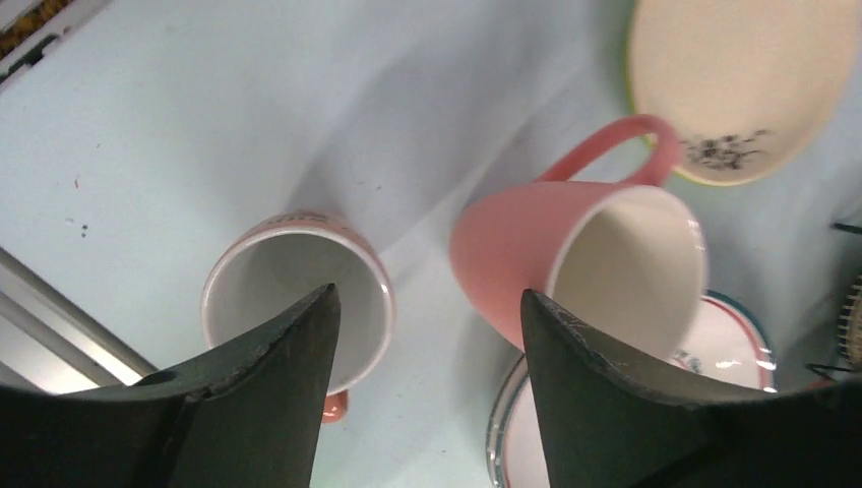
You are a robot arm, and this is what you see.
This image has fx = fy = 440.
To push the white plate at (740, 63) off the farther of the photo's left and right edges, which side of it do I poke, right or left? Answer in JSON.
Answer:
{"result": "right"}
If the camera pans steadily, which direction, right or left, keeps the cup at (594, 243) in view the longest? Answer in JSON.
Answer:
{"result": "right"}
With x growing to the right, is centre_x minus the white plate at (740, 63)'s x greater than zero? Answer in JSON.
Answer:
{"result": "no"}
